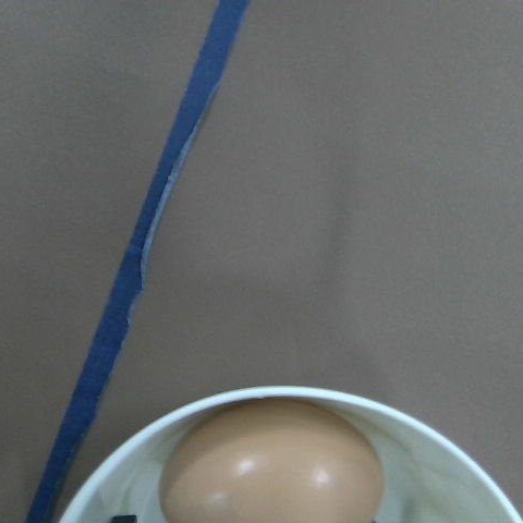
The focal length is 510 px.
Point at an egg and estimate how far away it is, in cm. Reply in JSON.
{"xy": [274, 460], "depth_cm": 12.7}
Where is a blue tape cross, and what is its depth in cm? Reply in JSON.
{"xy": [224, 24], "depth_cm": 17.3}
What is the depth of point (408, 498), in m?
0.15
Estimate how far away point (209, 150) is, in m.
0.17
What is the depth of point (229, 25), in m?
0.17
